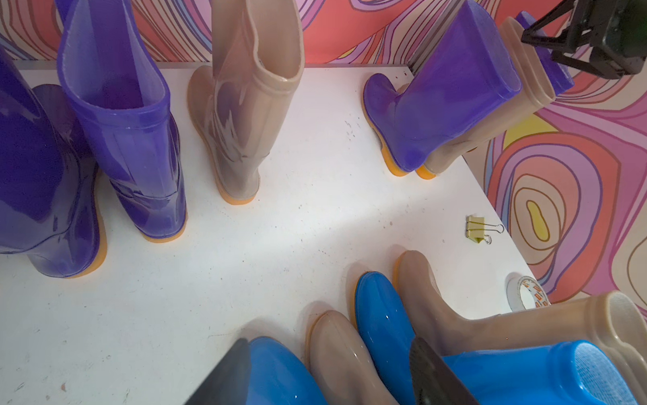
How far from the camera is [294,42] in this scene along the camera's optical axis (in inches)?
9.05

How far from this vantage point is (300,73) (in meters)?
0.207

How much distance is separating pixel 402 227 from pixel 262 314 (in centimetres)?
30.1

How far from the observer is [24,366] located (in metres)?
0.282

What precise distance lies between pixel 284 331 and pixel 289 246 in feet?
0.382

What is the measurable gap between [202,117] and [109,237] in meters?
0.208

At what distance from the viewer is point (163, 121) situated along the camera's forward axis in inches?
6.37

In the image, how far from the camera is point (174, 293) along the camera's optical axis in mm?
352

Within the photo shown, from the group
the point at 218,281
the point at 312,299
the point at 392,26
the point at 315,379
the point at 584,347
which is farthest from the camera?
the point at 392,26

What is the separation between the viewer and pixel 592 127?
0.513 meters

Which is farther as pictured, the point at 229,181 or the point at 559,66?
the point at 559,66

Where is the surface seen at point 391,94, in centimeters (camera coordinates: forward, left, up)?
(58.5, -14.9, 22.0)

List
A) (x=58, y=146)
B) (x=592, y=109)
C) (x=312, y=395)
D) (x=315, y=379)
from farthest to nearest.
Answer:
(x=592, y=109)
(x=315, y=379)
(x=312, y=395)
(x=58, y=146)

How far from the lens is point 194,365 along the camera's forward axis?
330mm

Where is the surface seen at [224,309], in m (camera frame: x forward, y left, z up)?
(0.365, 0.131, -0.134)

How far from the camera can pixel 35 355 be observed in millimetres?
287

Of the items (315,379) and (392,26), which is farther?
(392,26)

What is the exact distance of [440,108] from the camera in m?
0.433

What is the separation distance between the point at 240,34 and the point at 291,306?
323mm

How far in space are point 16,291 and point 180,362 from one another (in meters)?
0.186

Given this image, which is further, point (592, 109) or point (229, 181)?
point (592, 109)

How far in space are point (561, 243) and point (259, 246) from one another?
664mm

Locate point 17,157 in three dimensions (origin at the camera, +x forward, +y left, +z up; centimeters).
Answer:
(18.2, 20.1, 2.8)
